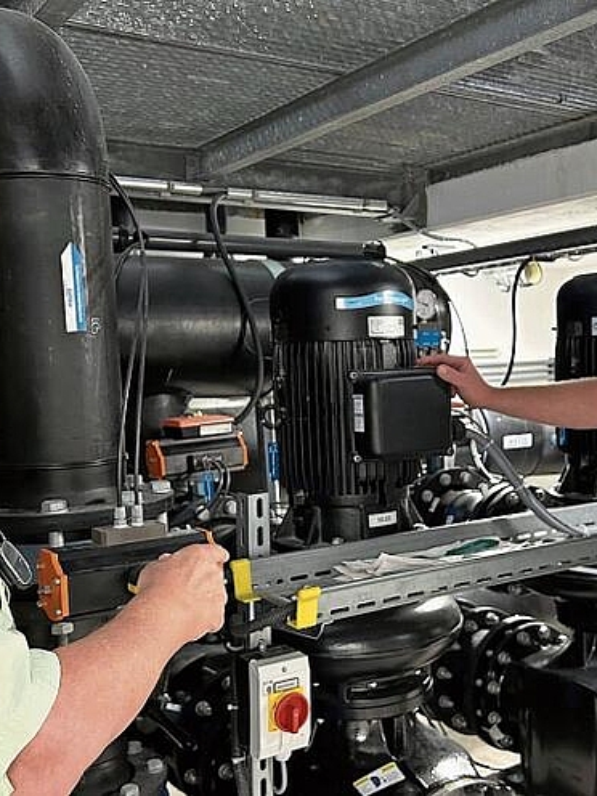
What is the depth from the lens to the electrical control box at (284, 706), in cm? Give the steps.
Edges: (280, 653), (281, 759)
True size across the line of sight ~ 15.1 cm
Apparent size = sqrt((281 - 280)**2 + (759 - 653)**2) = 106 px
Focal length ~ 890 px
Depth = focal length * true size / apparent size = 890 * 15.1 / 106 = 126.8 cm
